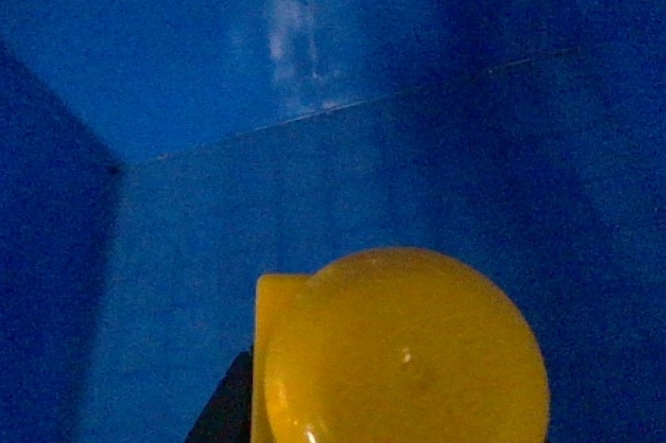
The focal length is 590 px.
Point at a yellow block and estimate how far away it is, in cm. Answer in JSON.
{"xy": [396, 406], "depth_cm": 6.2}
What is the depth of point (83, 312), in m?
0.328
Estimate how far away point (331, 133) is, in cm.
33.7
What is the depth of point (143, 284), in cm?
33.2
